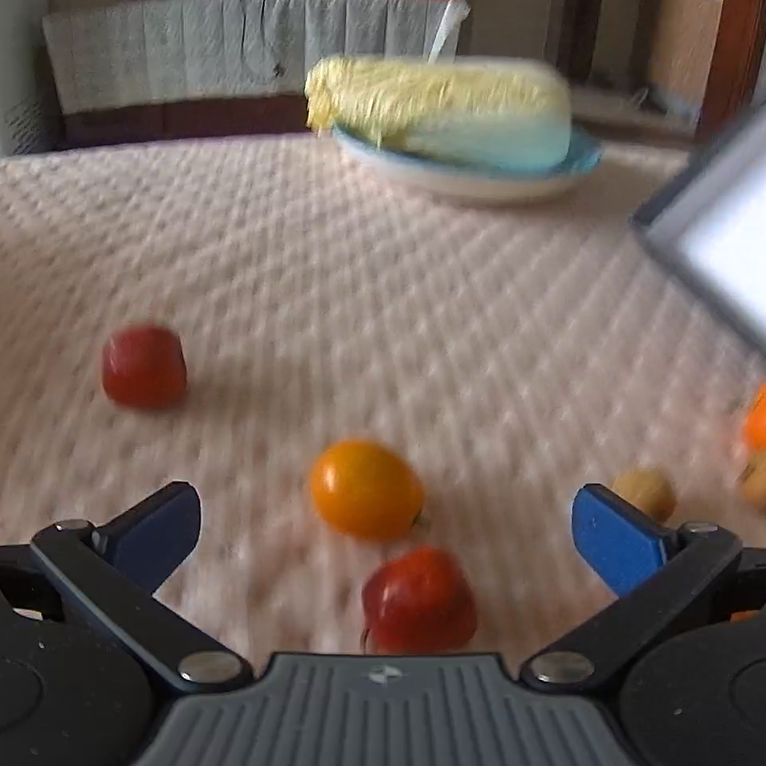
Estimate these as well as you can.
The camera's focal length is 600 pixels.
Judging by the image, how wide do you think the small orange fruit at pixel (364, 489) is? Best guess: 4cm.
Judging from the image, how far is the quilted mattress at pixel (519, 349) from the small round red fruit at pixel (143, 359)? Straight line: 16cm.
